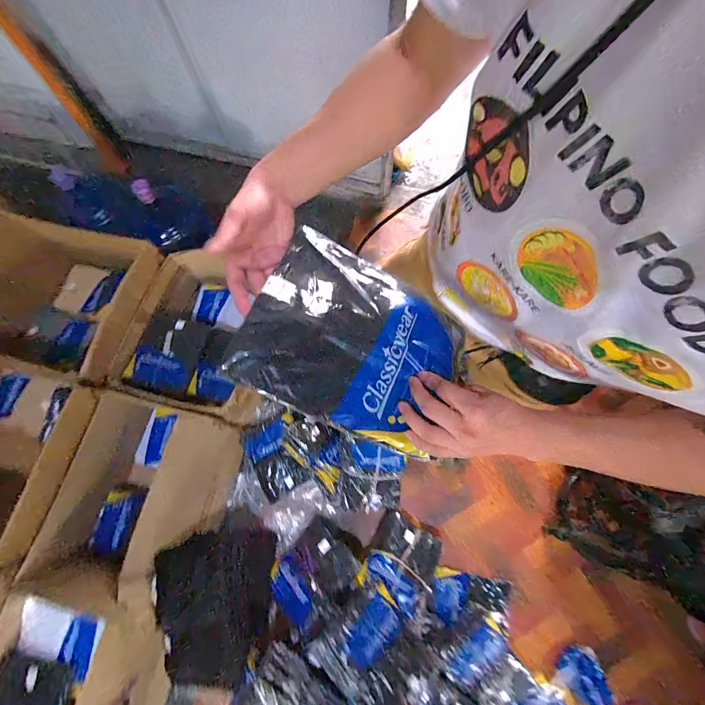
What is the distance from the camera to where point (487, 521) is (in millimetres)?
1288

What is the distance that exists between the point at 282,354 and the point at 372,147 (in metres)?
0.266

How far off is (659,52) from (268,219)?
0.317 m

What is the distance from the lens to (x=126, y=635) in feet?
3.523

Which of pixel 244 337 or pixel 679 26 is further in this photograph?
pixel 244 337

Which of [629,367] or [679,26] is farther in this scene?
[629,367]

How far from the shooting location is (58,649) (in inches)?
38.57

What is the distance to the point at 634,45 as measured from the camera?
5.76 inches

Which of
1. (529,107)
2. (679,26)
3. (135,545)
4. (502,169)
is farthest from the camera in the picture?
(135,545)

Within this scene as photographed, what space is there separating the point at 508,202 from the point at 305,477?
1187 millimetres

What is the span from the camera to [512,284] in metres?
0.311

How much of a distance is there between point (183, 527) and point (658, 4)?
57.72 inches

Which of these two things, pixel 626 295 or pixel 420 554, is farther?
pixel 420 554

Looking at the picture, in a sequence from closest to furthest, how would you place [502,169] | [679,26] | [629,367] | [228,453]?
[679,26]
[502,169]
[629,367]
[228,453]

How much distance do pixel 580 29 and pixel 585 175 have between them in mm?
70

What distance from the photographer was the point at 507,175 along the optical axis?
0.241 meters

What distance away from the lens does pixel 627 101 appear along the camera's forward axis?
159 mm

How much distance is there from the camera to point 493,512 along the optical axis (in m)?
1.304

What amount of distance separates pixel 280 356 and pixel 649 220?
1.047 feet

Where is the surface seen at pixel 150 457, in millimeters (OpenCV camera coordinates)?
(-787, 408, 1254)

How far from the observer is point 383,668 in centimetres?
93.7

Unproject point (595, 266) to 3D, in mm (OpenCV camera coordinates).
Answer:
(168, -60, 223)

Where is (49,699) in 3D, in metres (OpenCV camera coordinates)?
(-0.896, 1.026, 0.952)
